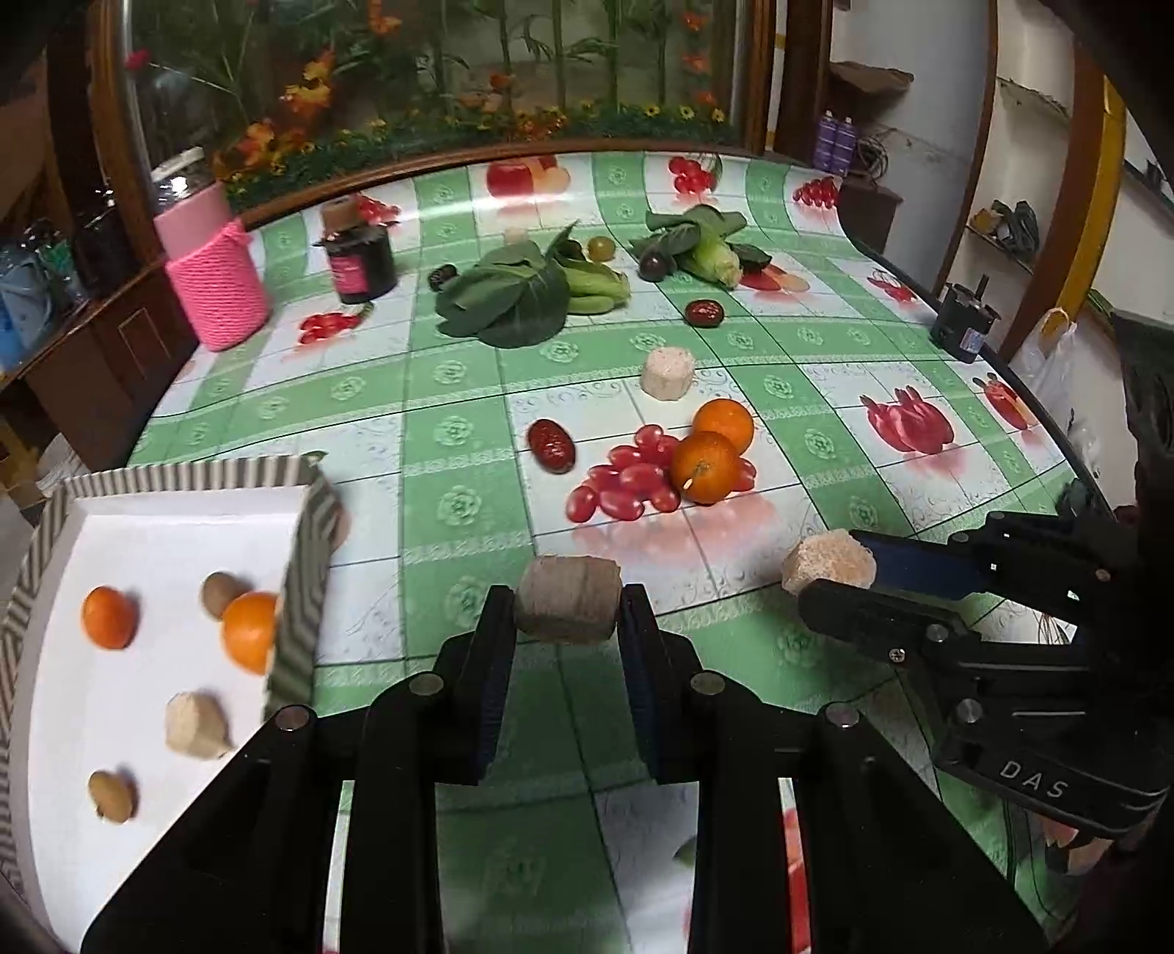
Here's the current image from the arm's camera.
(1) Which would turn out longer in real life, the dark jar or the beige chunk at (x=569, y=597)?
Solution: The dark jar.
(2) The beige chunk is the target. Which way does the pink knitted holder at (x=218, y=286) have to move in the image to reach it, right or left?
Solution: Right.
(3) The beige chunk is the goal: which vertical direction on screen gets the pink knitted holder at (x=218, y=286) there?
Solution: Down.
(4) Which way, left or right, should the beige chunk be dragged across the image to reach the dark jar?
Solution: Left.
